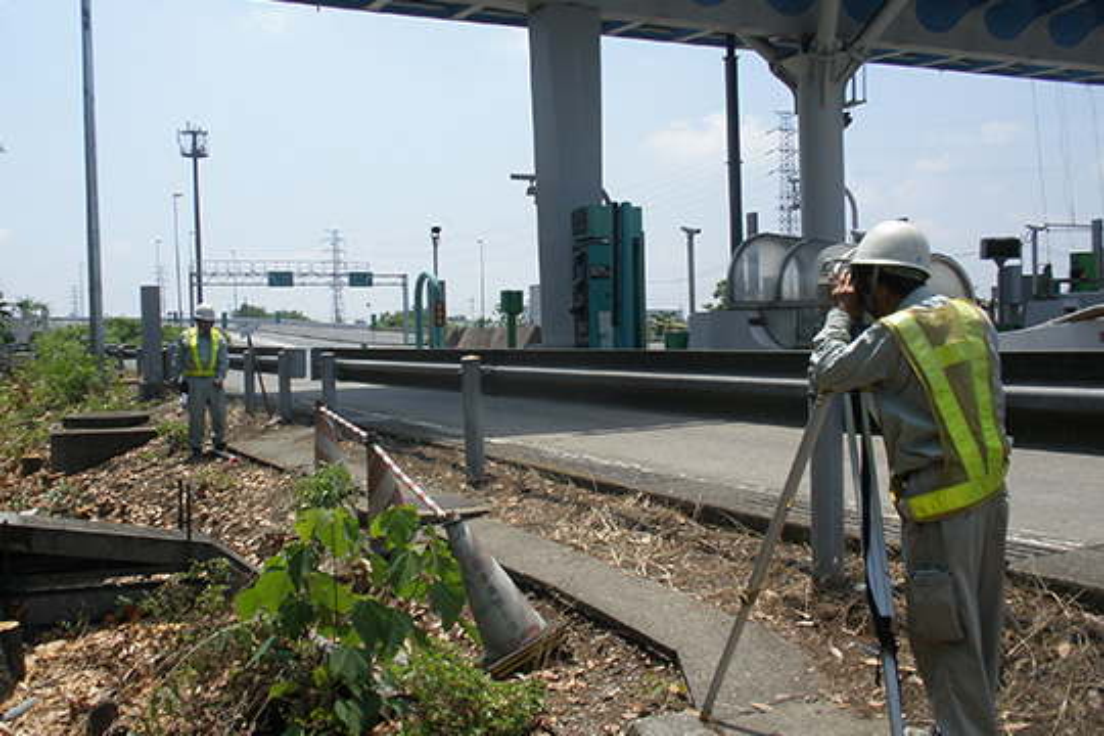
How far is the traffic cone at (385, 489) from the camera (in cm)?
441.0
